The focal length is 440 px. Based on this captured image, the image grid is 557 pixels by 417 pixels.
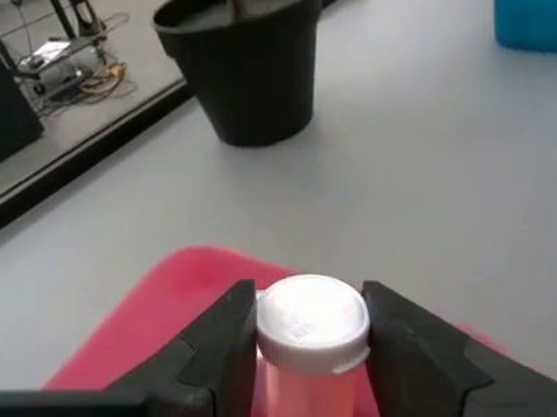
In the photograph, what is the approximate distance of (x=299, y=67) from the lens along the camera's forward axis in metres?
0.31

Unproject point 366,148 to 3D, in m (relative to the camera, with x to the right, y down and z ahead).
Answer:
(0.060, -0.041, 0.309)

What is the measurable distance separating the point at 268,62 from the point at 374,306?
0.753 ft

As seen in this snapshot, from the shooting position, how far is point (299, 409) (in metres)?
0.10

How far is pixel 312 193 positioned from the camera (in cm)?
28.3

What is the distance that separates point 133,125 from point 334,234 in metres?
0.23

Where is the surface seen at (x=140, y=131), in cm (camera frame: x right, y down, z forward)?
(-12.3, -6.8, 39.2)

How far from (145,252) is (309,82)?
0.561 feet

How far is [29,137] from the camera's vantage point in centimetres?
243.6

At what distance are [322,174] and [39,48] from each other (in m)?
3.57

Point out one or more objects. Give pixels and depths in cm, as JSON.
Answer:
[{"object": "white cap", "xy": [309, 324], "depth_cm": 9.1}]

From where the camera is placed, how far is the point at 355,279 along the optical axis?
22.5cm

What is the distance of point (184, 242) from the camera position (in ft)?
0.89

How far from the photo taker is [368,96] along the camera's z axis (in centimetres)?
36.3

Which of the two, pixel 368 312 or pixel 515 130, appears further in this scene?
pixel 515 130

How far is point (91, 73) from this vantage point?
116.64 inches

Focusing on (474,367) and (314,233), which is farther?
(314,233)

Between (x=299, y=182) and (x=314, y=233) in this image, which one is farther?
(x=299, y=182)
